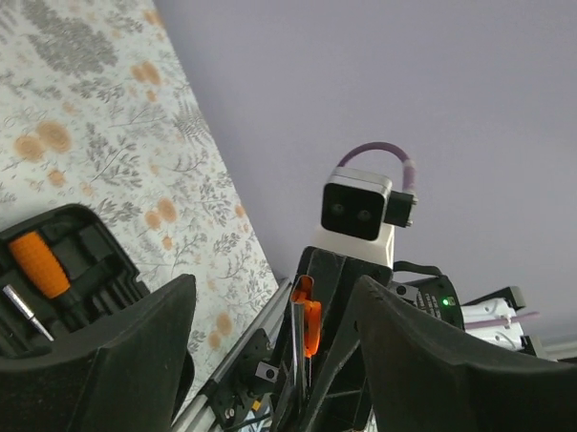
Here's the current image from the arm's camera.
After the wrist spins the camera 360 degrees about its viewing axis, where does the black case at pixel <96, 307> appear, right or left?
left

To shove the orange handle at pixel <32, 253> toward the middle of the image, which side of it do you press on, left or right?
left

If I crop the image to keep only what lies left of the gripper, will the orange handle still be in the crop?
yes

